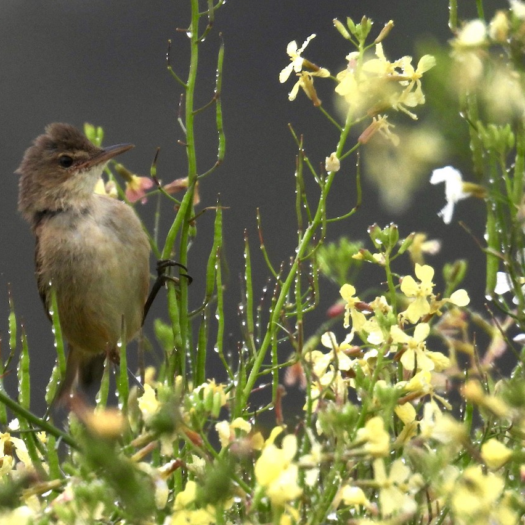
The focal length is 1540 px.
How far back from the lens is the yellow flower at pixel (278,469)? Answer in a sentence. The camera is 47.2 cm from the yellow flower at pixel (278,469).
How far back from the lens is the spot at (394,344)? Answer in a sentence. The camera is 55.5 cm from the spot at (394,344).
How far back from the lens is the spot at (337,257)? Answer in a sentence. The camera is 59.1 cm from the spot at (337,257).
How far back from the lens is the spot at (389,121)? Answer in a sentence. The camera is 62.1 cm from the spot at (389,121).
